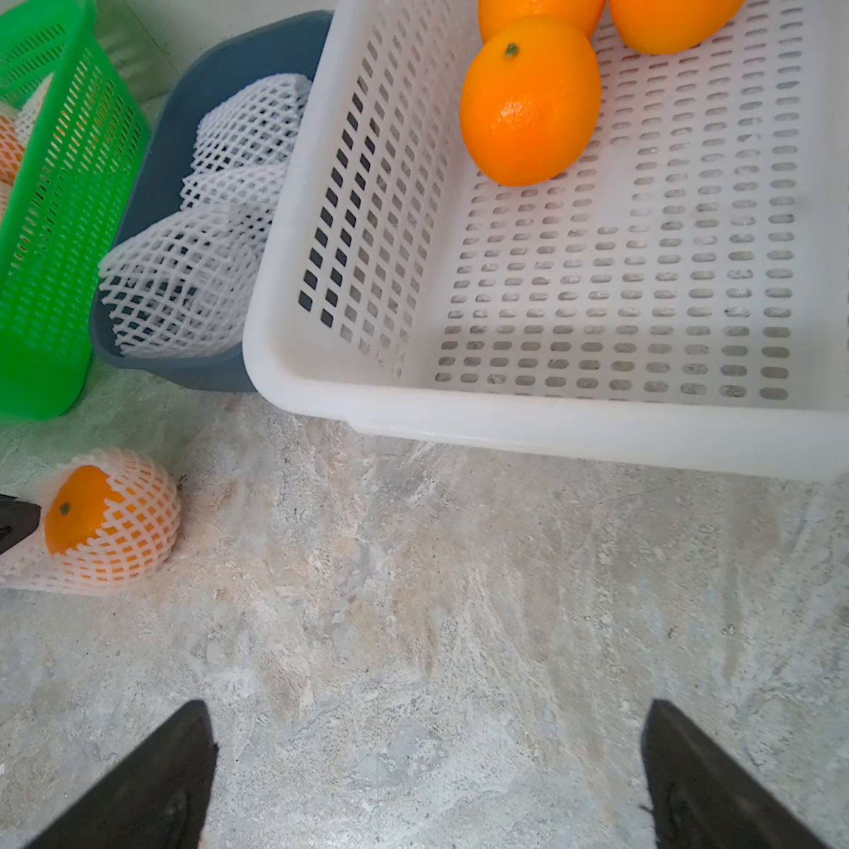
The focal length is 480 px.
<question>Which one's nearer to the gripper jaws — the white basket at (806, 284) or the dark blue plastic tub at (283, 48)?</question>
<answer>white basket</answer>
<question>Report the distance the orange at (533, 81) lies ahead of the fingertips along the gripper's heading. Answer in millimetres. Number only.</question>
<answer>234</answer>
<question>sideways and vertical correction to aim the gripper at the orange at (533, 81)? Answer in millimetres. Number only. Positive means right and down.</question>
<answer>[55, -136]</answer>
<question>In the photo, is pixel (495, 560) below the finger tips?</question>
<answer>no</answer>
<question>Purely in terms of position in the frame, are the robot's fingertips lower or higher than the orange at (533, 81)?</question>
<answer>lower</answer>
